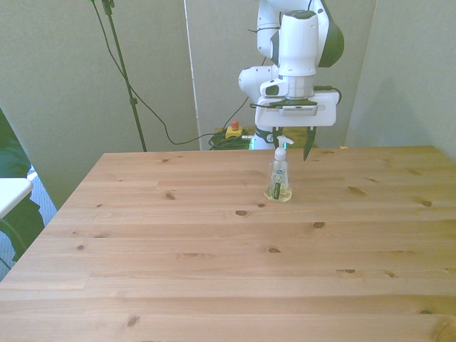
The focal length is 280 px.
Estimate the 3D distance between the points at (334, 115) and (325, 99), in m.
0.045
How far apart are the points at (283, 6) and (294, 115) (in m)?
0.345
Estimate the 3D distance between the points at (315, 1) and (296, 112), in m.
0.313
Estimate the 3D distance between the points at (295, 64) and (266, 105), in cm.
11.4
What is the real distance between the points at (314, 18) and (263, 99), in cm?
19.5
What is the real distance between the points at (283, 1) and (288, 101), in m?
0.325
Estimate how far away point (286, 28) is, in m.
0.597
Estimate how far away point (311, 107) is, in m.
0.676
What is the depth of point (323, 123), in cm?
68.8
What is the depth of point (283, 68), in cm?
63.5
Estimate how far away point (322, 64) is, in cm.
70.3
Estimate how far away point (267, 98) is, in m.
0.668
